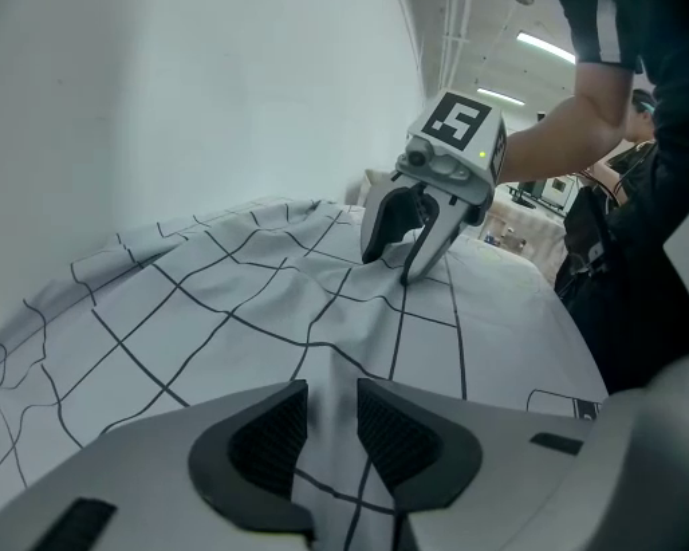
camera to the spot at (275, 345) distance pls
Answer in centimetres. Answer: 13.6 cm.
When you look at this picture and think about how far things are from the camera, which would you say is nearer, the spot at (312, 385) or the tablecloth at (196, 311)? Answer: The spot at (312, 385).
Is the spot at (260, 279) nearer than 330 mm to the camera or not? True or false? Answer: True.
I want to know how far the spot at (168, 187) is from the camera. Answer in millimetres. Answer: 252 mm.
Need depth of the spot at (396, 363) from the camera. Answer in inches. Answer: 5.4 in.
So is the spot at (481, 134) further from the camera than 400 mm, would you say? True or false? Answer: False.
